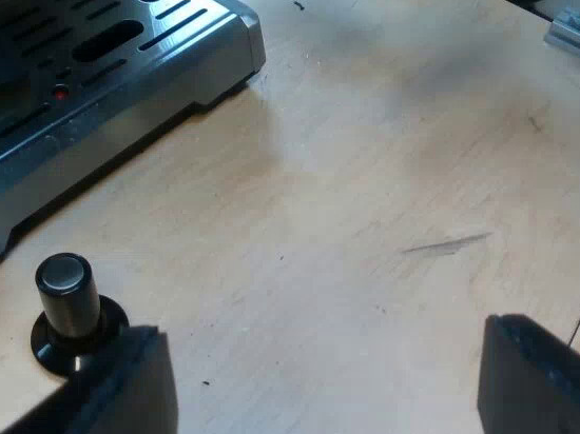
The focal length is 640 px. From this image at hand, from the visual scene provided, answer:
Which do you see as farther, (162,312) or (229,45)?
(229,45)

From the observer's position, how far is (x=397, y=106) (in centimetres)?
50.5

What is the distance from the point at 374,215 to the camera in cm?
43.1

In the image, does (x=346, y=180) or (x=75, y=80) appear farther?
(x=346, y=180)

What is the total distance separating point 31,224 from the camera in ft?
1.290

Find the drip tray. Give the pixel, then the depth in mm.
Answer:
(121,53), 419 mm

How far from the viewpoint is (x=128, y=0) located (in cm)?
45.5

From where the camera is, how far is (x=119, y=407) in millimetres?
93

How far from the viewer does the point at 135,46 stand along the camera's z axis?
42.4 cm

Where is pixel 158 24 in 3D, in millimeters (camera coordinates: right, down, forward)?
(-89, -131, 441)

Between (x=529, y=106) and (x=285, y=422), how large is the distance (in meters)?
0.340

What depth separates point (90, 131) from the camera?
38.2cm

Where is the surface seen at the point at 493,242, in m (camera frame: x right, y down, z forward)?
(0.137, 0.017, 0.428)

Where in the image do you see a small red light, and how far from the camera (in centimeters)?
[59,92], 39.6 centimeters

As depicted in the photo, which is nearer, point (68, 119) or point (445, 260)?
point (68, 119)

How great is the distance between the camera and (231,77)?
46.8 cm

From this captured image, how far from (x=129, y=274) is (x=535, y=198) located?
0.941 feet

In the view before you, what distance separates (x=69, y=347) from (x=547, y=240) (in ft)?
1.020

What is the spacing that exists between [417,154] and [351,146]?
1.95 inches

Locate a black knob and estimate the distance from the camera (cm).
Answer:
(70, 310), 30.3 cm
